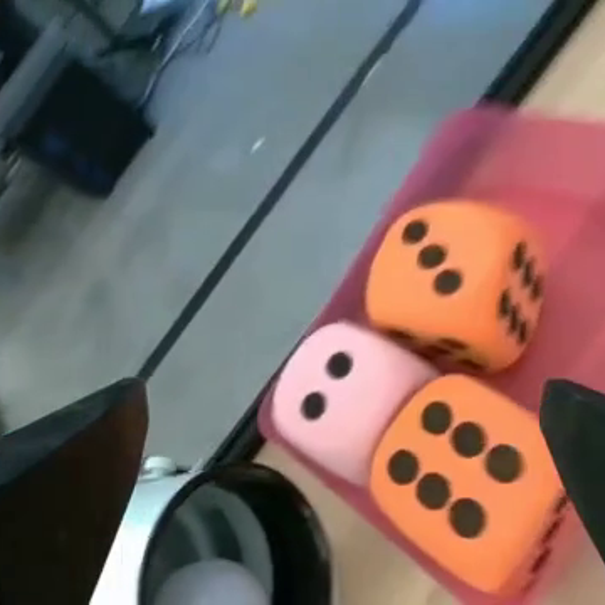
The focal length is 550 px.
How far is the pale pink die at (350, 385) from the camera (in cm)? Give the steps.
True size ≈ 7.9 cm
Edges: (306, 454), (382, 337)
Size in the image = sqrt((382 - 306)^2 + (454 - 337)^2) = 140 px
Depth = focal length * true size / size in the image = 550 * 7.9 / 140 = 31.0 cm
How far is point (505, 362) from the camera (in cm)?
31.5
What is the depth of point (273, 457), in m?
0.403
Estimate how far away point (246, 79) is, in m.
2.298
